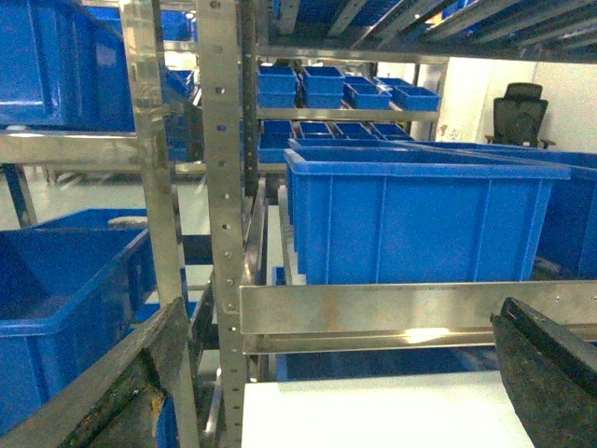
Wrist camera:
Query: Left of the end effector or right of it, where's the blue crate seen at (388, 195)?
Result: right
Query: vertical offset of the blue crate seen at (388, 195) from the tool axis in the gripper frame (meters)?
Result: 0.127 down
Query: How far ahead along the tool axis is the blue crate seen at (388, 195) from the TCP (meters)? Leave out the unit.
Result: 0.347
